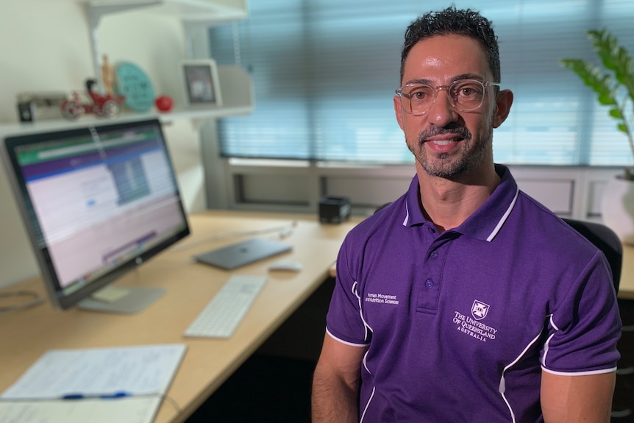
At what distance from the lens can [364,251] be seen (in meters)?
1.04

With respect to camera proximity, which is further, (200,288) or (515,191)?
(200,288)

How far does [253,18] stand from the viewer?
2.42 m

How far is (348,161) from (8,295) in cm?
154

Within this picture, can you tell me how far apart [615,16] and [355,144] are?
3.90 ft

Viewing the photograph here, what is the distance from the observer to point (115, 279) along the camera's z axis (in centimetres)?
141

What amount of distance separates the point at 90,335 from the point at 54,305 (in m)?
0.13

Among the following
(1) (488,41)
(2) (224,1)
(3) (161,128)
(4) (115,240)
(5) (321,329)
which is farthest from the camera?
(5) (321,329)

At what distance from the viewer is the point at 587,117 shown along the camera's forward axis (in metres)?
2.09

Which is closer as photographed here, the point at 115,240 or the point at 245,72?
the point at 115,240

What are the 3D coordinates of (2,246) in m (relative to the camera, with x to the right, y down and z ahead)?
(-1.04, 0.12, 1.63)

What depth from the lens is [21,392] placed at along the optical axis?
1.03m

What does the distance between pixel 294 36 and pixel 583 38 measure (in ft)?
4.15

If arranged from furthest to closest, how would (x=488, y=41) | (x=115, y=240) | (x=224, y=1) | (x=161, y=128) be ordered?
(x=224, y=1) → (x=161, y=128) → (x=115, y=240) → (x=488, y=41)

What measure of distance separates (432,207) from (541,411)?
43 cm

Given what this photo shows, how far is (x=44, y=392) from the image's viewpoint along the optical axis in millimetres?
1030

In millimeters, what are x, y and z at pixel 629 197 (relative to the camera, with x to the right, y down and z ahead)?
(1138, -51, 1797)

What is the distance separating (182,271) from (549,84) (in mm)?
1686

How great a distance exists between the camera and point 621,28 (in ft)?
6.50

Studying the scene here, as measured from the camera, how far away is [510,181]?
0.96m

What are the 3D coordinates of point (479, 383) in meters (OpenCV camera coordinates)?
(0.30, 0.32, 0.90)

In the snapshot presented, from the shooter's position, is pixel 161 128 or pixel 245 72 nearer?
pixel 161 128

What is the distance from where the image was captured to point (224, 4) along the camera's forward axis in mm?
2051
